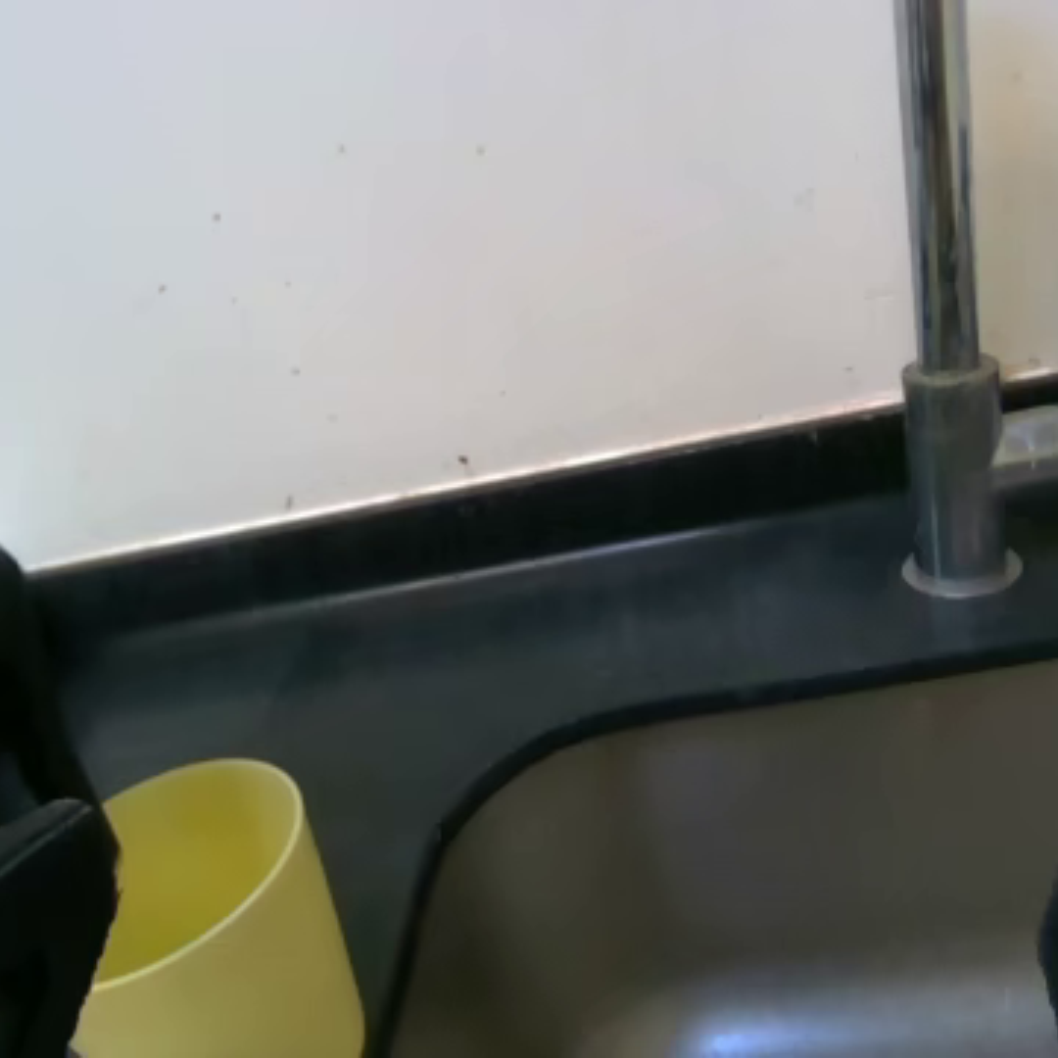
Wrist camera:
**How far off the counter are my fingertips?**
roughly 16 cm

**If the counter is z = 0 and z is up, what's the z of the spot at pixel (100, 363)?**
roughly 15 cm

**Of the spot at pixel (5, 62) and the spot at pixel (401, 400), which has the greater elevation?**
the spot at pixel (5, 62)

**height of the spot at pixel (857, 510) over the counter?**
roughly 0 cm

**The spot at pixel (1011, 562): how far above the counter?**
roughly 0 cm

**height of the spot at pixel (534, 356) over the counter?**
roughly 11 cm

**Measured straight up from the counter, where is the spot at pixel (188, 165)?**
roughly 23 cm

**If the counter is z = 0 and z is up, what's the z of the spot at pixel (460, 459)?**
roughly 6 cm

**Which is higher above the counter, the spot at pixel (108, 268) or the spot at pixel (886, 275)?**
the spot at pixel (108, 268)

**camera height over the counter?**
roughly 24 cm

